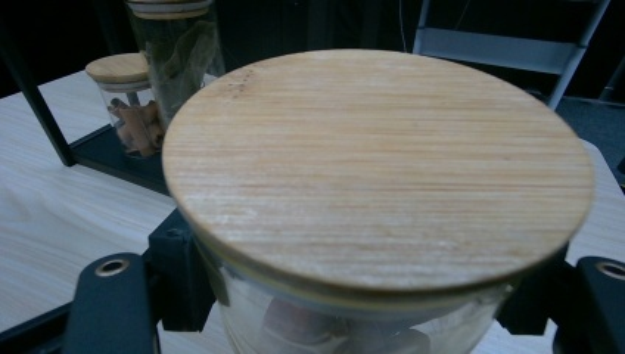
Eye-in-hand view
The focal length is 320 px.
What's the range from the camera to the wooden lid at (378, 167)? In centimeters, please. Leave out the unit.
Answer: 6.2
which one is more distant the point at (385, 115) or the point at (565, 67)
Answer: point at (565, 67)
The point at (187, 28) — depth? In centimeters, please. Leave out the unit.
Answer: 23.7
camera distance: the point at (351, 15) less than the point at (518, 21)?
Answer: No
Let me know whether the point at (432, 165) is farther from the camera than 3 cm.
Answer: Yes
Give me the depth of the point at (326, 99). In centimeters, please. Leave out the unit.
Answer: 8.0
